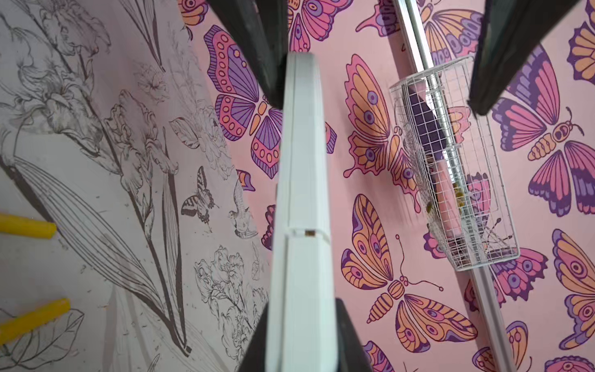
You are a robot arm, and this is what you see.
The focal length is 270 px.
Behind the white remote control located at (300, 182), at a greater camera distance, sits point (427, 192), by 33.4 cm.
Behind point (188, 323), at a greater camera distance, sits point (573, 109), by 17.4 cm.
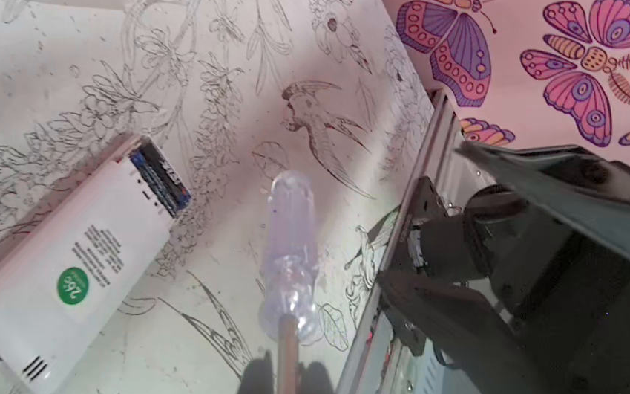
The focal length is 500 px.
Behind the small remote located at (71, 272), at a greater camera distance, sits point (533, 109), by 51.0 cm.
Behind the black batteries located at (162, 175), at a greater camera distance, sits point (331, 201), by 16.7 cm.
